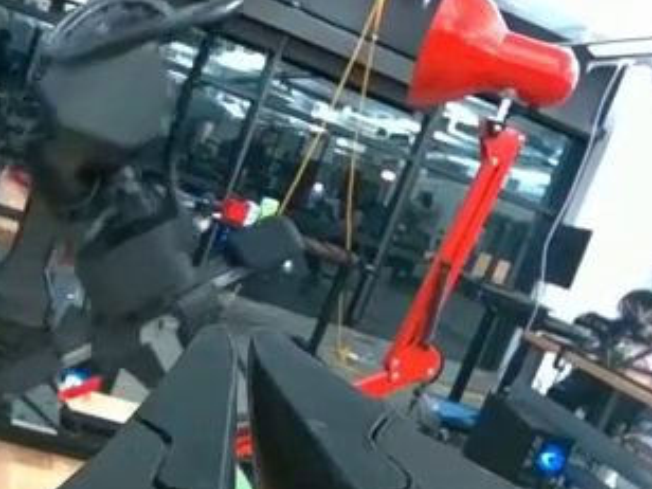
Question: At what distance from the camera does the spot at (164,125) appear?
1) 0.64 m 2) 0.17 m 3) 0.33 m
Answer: 3

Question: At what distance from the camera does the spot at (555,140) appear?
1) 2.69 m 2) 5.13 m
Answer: 2

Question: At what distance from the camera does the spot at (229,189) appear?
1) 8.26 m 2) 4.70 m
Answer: 2

